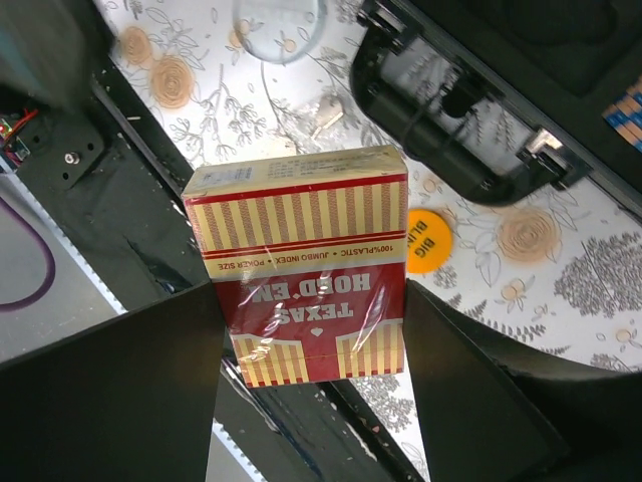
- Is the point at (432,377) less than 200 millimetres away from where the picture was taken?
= yes
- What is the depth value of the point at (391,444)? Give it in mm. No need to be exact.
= 345
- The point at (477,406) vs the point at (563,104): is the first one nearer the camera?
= yes
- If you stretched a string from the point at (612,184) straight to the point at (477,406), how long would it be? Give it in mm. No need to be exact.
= 192
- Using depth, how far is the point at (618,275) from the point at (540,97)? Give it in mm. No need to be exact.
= 144
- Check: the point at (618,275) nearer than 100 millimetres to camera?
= no
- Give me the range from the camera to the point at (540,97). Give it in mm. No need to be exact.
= 203
